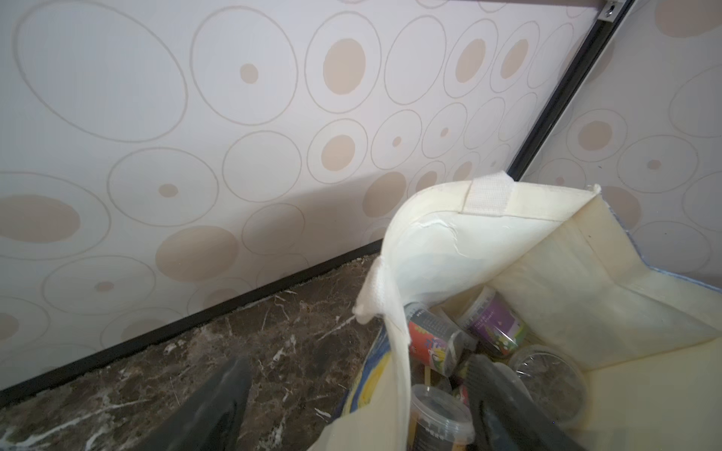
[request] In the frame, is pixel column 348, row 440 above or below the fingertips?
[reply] Below
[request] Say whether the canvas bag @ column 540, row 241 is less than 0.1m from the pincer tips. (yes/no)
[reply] No
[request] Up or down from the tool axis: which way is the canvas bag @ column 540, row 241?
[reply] Down
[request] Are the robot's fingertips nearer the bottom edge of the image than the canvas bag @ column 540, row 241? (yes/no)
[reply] Yes
